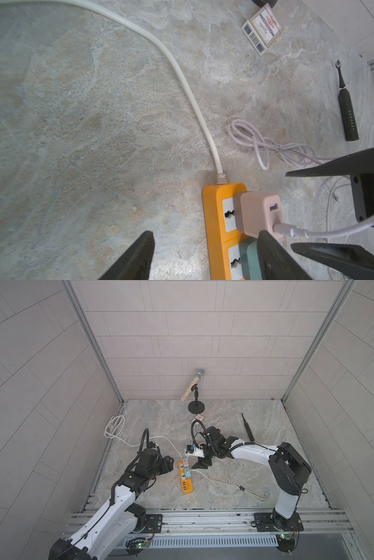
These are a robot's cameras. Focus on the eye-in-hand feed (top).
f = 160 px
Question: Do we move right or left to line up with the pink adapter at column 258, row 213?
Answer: right

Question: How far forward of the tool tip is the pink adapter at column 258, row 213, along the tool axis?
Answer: about 2.1 inches

